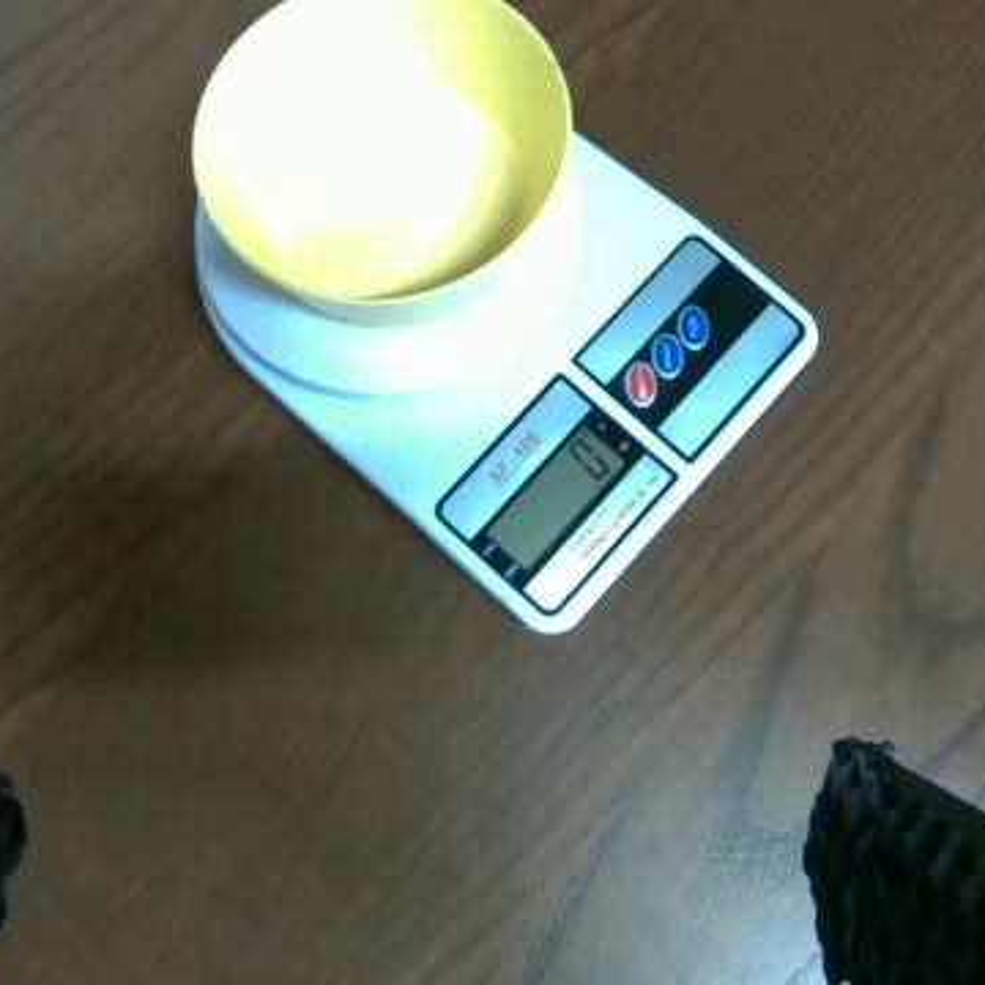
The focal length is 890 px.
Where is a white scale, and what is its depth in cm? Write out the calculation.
Pixel: (537, 414)
Edge pixels: (350, 461), (615, 162)
Size in pixels = sqrt((615 - 350)^2 + (461 - 162)^2) = 400 px
Actual size: about 15.1 cm
Depth = focal length * actual size / size in pixels = 890 * 15.1 / 400 = 33.6 cm
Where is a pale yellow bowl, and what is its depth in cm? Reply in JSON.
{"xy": [387, 105], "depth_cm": 32.3}
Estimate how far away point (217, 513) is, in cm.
33.7
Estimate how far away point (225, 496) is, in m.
0.34
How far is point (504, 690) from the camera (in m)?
0.31
